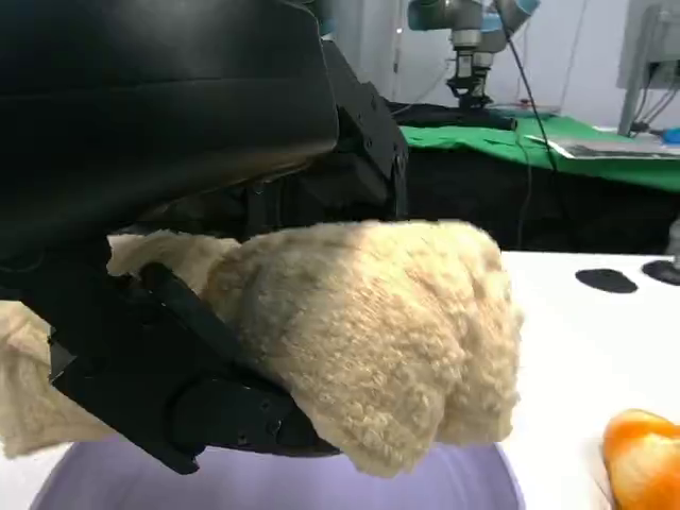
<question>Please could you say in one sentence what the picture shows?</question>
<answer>The picture shows a black gripper grasping a fluffy beige towel over a light purple plate on a white table.</answer>
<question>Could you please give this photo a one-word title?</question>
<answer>Gripping</answer>
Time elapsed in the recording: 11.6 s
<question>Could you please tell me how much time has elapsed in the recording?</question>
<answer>11.6 seconds</answer>
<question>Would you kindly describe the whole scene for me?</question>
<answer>A black robotic gripper holds a fluffy cream-coloured cloth above a round, pale purple plate on a white table. Something orange and shiny sits at the lower right, and two dark flat patches lie further back on the table. In the background there is a green cloth over a dark surface, with what looks like another robot arm near a pale wall.</answer>
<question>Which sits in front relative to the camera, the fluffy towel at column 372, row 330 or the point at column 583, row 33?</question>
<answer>fluffy towel at column 372, row 330</answer>
